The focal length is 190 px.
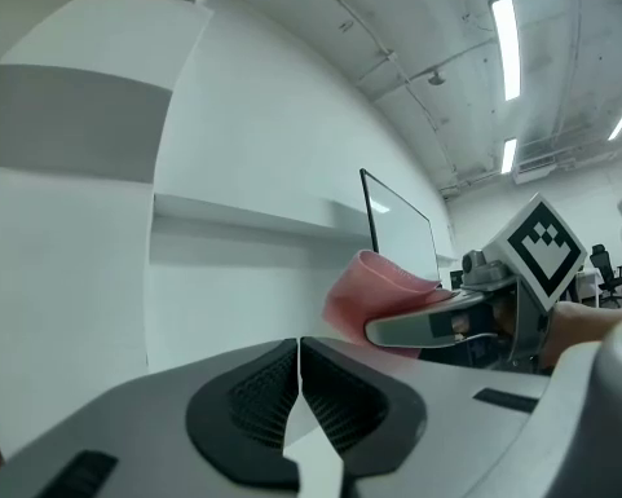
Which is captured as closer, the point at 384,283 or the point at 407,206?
the point at 384,283

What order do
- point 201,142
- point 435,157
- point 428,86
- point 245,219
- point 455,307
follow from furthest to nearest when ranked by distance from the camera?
point 435,157
point 428,86
point 245,219
point 201,142
point 455,307

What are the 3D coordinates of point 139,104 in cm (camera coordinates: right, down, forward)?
(-31.5, -27.4, 23.0)

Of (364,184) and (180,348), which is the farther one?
(364,184)

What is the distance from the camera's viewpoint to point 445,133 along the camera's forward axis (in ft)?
8.489

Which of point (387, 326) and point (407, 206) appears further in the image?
point (407, 206)

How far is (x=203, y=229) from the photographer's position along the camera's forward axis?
591 millimetres

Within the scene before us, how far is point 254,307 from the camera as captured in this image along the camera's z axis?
2.207 ft

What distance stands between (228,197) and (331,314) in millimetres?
466

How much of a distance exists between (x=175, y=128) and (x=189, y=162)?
0.116m

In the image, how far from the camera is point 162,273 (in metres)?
0.474

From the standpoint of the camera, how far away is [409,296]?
137 millimetres

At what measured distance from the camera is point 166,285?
477 millimetres

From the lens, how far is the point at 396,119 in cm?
218.8

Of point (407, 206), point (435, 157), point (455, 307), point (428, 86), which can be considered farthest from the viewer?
point (435, 157)

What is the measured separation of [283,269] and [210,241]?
32.1 cm

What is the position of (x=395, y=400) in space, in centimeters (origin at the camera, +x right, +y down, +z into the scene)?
(2.8, 5.0, 5.3)

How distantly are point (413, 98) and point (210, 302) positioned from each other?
9.017 feet

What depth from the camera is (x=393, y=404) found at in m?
0.051

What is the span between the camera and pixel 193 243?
559 millimetres

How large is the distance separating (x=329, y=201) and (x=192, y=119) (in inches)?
24.08

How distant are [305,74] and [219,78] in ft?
2.503

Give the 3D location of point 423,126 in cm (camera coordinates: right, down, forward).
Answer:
(159.5, -169.2, 227.0)
